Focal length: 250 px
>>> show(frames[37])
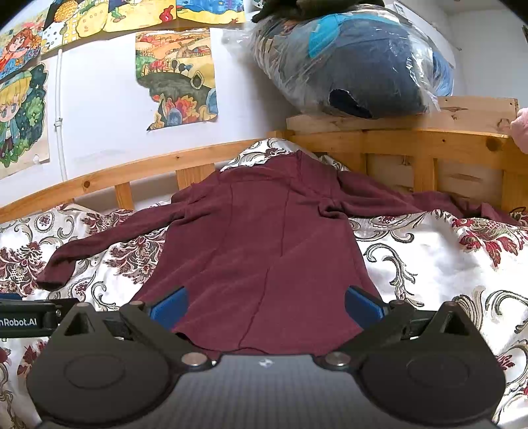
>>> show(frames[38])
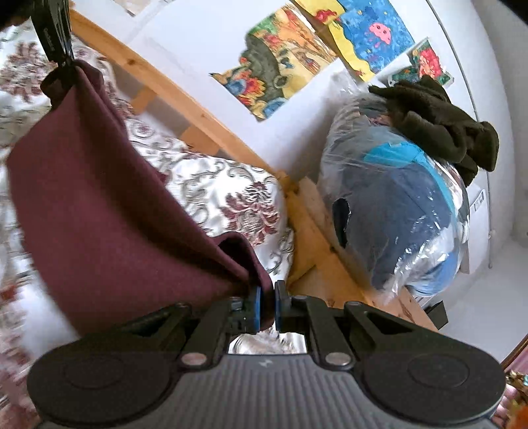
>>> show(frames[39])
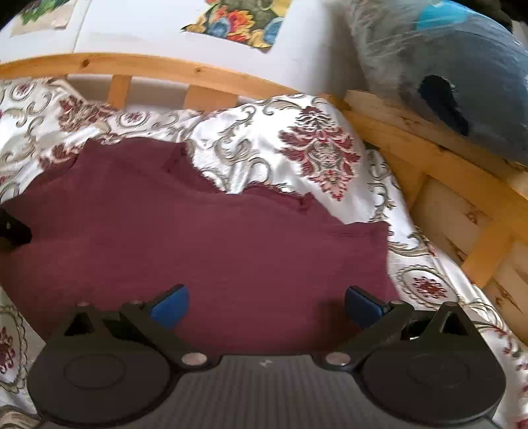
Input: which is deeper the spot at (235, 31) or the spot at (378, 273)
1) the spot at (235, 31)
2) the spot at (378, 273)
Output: 1
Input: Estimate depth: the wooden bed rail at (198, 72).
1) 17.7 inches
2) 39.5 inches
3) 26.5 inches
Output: 1
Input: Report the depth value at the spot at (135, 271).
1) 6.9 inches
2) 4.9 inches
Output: 1
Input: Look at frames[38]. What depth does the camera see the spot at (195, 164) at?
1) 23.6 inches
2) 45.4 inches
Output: 1
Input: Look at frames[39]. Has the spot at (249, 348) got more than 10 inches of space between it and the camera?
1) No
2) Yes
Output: 1
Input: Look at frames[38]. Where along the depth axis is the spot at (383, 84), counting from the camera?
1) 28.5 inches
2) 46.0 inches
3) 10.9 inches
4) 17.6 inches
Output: 1
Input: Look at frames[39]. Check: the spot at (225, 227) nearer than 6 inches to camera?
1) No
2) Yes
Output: 1
